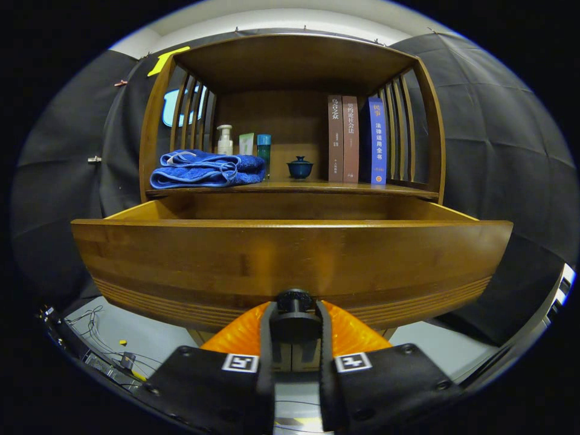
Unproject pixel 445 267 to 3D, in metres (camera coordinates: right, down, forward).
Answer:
(0.140, 0.051, 0.132)

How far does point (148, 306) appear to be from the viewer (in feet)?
0.46

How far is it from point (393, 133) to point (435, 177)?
0.23 m

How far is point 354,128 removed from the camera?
426 mm

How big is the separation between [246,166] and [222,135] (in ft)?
0.86

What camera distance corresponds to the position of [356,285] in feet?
0.44

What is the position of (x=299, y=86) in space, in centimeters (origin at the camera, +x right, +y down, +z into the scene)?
(2.4, -50.0, 51.5)

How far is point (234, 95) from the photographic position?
542 millimetres

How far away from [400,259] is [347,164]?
14.90 inches

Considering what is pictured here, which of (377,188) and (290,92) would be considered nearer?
(377,188)

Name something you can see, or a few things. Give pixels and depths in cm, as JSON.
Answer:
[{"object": "dark lidded teacup", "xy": [300, 167], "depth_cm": 50.1}, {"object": "pump bottle", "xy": [225, 139], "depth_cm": 49.1}, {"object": "folded blue towel", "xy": [207, 169], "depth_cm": 28.5}, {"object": "teal bottle", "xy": [263, 148], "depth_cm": 49.7}]

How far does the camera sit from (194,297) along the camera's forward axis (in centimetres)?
13.6

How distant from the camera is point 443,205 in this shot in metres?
0.71

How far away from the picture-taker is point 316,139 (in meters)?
0.59

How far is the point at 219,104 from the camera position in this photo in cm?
54.8

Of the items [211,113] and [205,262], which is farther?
[211,113]

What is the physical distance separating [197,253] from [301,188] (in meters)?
0.19

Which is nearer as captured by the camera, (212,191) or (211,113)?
(212,191)
